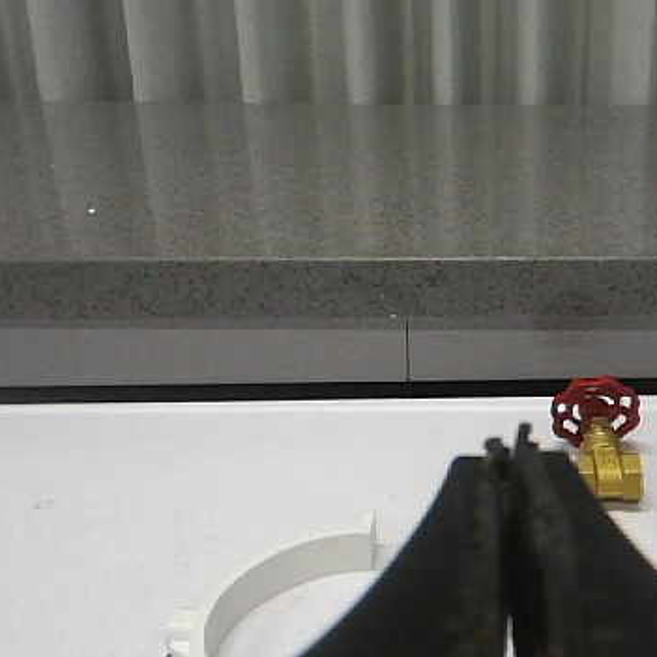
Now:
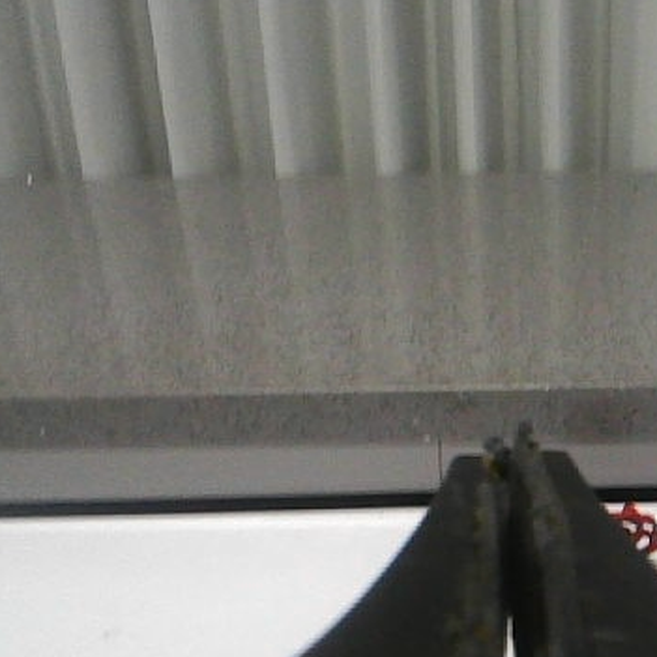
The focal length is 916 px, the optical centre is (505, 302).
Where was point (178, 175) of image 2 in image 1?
[140, 100]
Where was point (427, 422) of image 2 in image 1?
[394, 297]
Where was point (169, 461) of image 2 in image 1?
[116, 337]
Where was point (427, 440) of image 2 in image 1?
[394, 319]
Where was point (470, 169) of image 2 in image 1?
[445, 100]
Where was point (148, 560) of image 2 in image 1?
[91, 436]
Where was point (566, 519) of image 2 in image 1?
on the gripper
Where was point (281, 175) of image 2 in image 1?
[249, 102]
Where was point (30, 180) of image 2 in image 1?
out of view
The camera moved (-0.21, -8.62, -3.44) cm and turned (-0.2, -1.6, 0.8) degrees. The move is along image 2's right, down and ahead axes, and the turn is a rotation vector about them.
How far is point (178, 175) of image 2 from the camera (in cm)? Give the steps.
Match in image 1: (140, 100)
Lens distortion: small
Corrected for the turn = (140, 100) rotated by (0.2, 1.6, -0.8) degrees = (166, 104)
Parallax in y = 104 - 175 = -71 px
Pixels from centre = 104 - 302 = -198 px
Depth = (focal length * move down - pixels from centre * move ahead) / parallax = (916 * (-8.62) - (-198) * (-3.44)) / (-71) = (-7895.92 - 681.12) / (-71) = -8577.04 / (-71) = 120.8 cm
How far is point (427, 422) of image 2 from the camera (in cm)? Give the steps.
Match in image 1: (394, 297)
Lens distortion: small
Corrected for the turn = (394, 297) rotated by (0.2, 1.6, -0.8) degrees = (420, 295)
Parallax in y = 295 - 422 = -127 px
Pixels from centre = 295 - 302 = -7 px
Depth = (focal length * move down - pixels from centre * move ahead) / parallax = (916 * (-8.62) - (-7) * (-3.44)) / (-127) = (-7895.92 - 24.08) / (-127) = -7920 / (-127) = 62.4 cm
